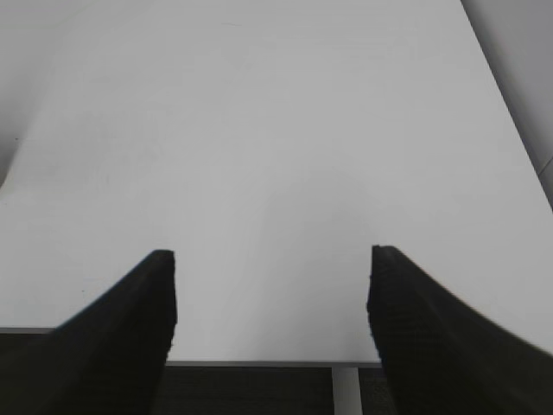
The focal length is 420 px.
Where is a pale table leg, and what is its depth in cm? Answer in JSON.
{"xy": [346, 388], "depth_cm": 101.1}
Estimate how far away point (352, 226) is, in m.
0.405
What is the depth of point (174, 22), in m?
0.584
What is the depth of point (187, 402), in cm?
100.1
